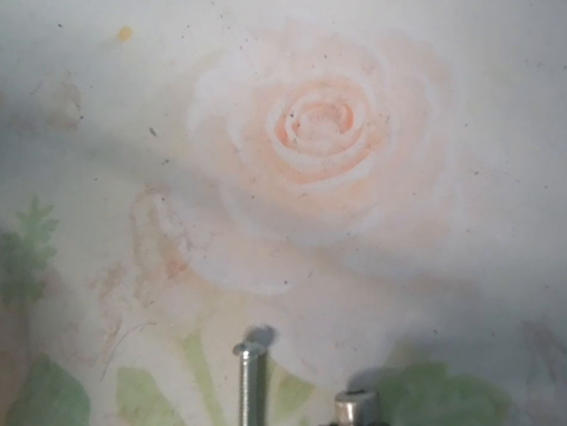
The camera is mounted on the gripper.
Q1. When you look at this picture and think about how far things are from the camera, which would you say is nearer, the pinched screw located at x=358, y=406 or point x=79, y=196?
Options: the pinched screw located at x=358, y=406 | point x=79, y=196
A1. the pinched screw located at x=358, y=406

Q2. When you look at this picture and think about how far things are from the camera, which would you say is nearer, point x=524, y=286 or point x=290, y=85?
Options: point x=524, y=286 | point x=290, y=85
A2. point x=524, y=286

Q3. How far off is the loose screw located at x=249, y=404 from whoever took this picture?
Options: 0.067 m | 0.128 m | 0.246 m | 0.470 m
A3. 0.128 m

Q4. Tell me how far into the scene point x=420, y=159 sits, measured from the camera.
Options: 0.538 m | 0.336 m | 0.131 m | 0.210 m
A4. 0.131 m

